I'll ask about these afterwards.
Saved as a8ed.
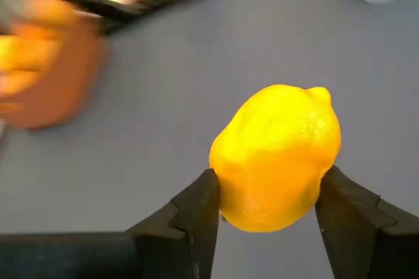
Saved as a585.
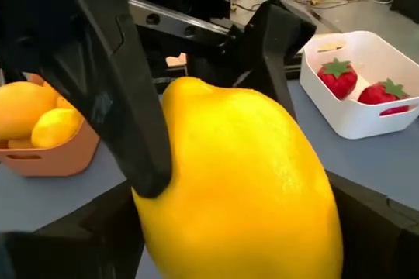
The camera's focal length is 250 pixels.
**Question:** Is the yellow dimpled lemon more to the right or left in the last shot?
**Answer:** Left.

